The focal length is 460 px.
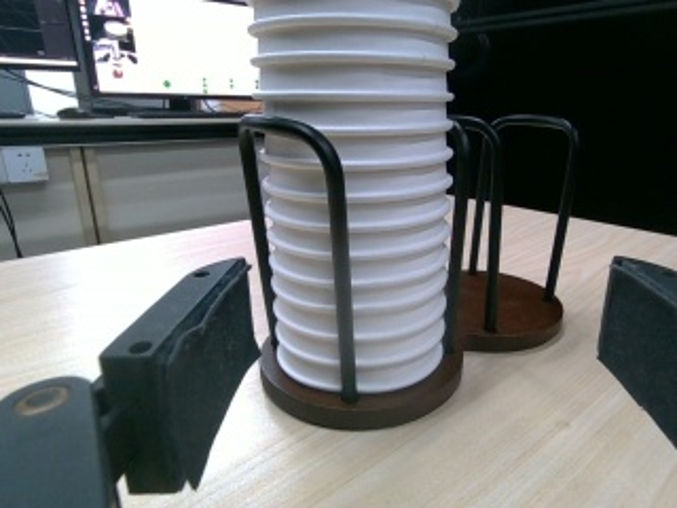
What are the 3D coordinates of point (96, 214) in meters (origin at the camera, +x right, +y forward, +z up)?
(-0.687, 1.375, 0.112)

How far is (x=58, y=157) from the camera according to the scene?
130.0cm

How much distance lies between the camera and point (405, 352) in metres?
0.205

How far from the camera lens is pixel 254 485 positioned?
0.177 meters

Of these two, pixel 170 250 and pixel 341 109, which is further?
pixel 170 250

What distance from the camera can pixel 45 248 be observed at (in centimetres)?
133.1

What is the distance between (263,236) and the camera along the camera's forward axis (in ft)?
0.739

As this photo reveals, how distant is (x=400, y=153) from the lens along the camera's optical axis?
177mm

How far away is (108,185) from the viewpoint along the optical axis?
1.375 meters

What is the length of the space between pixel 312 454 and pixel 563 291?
24.2cm

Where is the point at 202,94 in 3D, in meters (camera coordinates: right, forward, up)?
(-0.503, 1.759, 0.595)

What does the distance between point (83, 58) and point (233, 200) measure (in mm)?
656

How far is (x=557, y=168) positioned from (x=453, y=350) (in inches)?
42.36

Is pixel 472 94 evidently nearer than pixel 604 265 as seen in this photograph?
No

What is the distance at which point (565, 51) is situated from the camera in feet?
3.540

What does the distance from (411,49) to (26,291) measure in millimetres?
345

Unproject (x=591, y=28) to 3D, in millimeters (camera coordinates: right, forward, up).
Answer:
(591, 1016, 527)

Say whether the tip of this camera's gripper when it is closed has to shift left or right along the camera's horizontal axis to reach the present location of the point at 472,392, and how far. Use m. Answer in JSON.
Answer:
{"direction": "right", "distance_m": 0.047}

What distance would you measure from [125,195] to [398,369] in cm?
138.1

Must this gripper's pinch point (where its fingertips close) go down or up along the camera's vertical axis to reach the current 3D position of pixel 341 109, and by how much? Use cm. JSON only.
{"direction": "up", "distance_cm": 5.5}

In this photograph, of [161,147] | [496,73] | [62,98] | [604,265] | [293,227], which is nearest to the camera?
[293,227]

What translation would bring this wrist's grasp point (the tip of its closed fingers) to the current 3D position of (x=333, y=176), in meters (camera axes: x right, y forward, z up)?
(-0.022, 0.053, 0.029)

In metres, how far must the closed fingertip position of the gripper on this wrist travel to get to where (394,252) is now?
0.077

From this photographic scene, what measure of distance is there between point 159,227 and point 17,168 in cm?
37.8

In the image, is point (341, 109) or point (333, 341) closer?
point (341, 109)

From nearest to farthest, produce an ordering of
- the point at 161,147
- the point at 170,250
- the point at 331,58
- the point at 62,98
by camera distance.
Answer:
the point at 331,58 < the point at 170,250 < the point at 161,147 < the point at 62,98

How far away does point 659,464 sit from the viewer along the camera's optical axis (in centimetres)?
17.3
